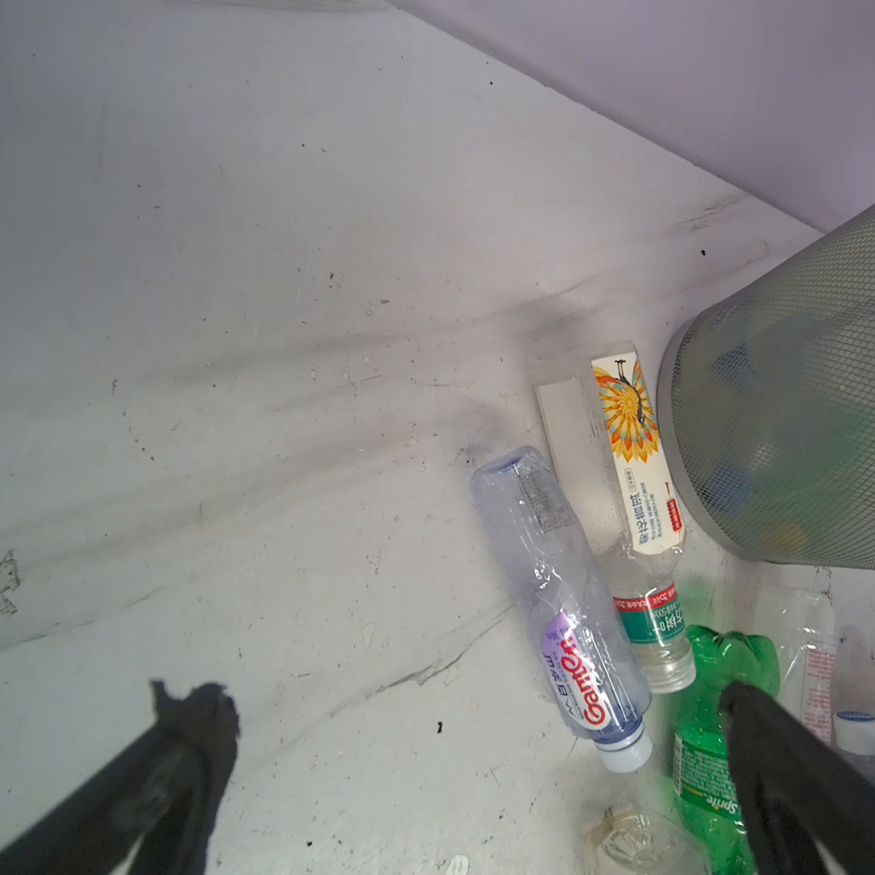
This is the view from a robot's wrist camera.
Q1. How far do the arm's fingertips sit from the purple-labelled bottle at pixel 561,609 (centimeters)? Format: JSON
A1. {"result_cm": 19.1}

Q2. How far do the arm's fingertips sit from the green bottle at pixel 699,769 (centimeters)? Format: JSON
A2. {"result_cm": 29.3}

